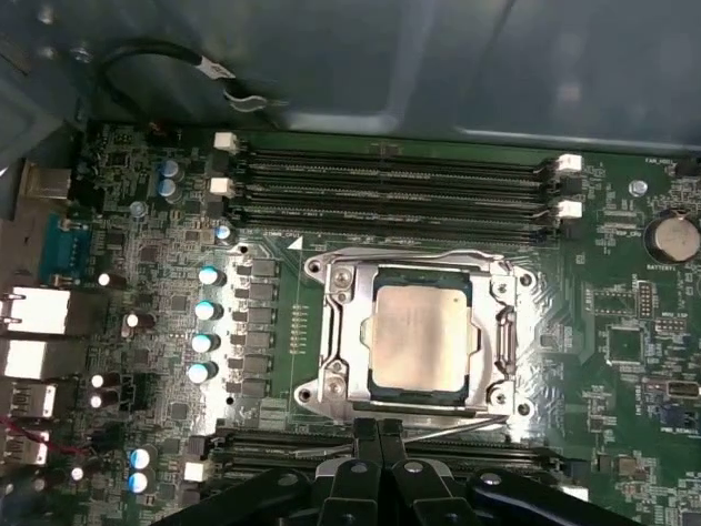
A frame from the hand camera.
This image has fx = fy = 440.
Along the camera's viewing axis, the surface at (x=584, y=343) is 19.3 centimeters out.
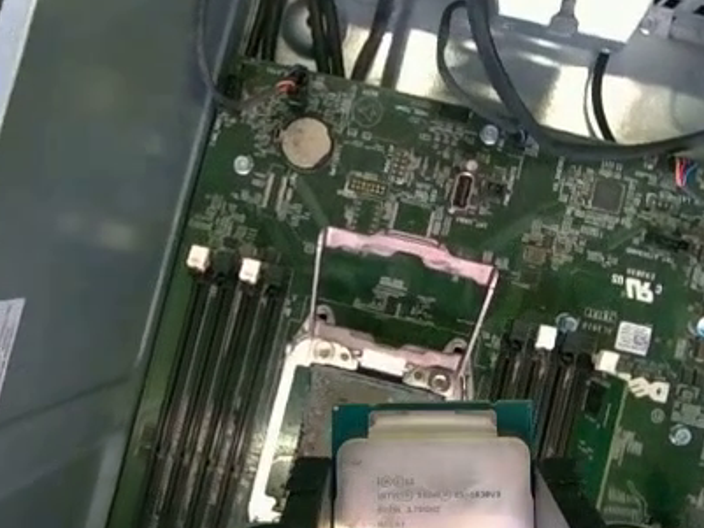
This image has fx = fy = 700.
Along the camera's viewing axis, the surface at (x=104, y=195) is 21.4 centimeters out.
